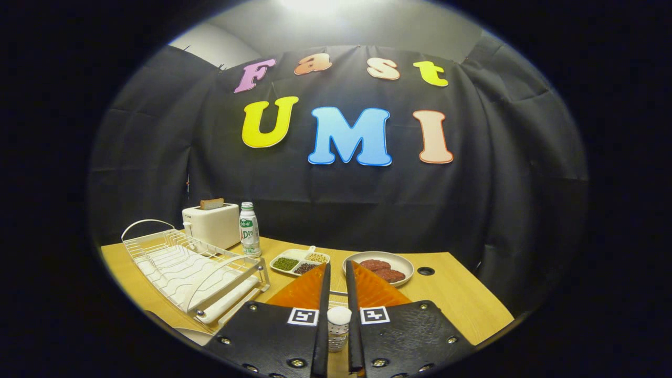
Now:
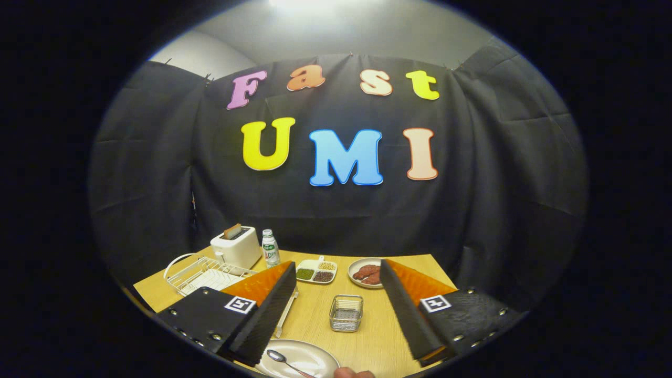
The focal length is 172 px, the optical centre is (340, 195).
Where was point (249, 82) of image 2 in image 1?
[258, 69]
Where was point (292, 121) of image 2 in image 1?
[295, 99]
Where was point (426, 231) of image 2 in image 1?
[442, 225]
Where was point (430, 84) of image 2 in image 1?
[438, 73]
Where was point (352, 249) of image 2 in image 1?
[354, 242]
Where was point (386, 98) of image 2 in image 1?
[394, 83]
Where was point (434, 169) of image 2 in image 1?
[449, 152]
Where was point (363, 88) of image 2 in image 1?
[369, 72]
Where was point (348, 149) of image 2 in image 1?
[353, 126]
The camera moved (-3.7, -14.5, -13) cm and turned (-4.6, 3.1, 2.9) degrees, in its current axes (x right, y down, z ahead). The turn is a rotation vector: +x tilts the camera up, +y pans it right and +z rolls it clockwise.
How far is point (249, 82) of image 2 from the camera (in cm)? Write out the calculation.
Match in image 1: (258, 69)
Lens distortion: too large to triangulate
Estimated depth: about 72.6 cm
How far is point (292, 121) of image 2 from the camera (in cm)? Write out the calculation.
Match in image 1: (295, 99)
Lens distortion: too large to triangulate
Estimated depth: about 77.4 cm
